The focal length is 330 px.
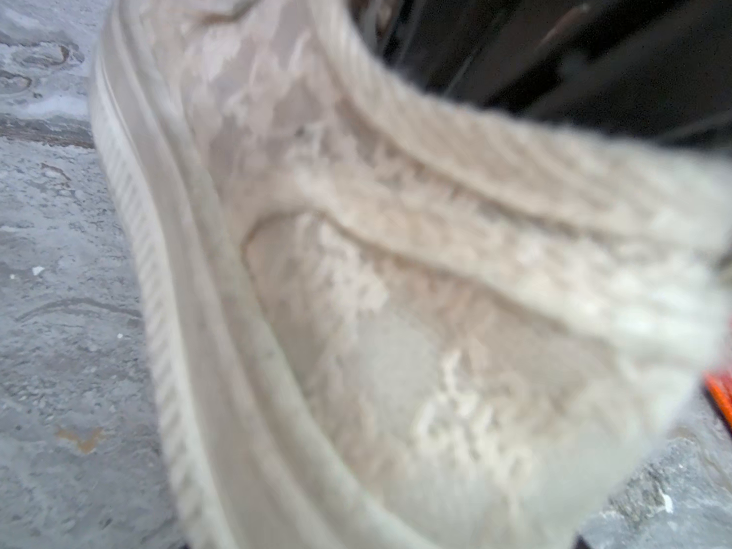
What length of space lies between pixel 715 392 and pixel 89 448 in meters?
0.33

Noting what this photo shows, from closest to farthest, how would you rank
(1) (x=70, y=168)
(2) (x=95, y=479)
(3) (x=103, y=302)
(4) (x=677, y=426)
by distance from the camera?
(2) (x=95, y=479) < (3) (x=103, y=302) < (1) (x=70, y=168) < (4) (x=677, y=426)

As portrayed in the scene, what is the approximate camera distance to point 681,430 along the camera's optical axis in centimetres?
18.4

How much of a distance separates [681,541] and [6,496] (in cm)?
28.3

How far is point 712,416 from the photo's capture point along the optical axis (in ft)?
0.64

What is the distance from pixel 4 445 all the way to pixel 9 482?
1.1cm

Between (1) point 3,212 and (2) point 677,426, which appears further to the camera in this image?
(2) point 677,426

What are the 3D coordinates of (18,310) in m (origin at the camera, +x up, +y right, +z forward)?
(-0.013, -0.131, 0.131)

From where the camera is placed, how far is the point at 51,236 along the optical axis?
145 millimetres

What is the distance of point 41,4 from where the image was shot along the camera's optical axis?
0.641 feet

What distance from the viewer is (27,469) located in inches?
4.45

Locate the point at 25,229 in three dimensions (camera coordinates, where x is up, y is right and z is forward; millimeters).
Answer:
(18, -141, 144)

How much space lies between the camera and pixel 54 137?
164 mm

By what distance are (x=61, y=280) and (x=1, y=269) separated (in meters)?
0.02

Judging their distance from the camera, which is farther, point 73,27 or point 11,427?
point 73,27

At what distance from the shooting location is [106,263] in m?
0.15

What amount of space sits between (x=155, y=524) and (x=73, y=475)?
3.2 centimetres

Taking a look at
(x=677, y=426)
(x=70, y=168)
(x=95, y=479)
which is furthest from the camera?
(x=677, y=426)

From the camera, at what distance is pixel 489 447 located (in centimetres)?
5.3

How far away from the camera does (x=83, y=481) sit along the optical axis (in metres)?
0.12

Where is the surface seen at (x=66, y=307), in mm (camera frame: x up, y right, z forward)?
(-12, -117, 135)

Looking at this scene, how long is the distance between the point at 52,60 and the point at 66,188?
3.09 inches
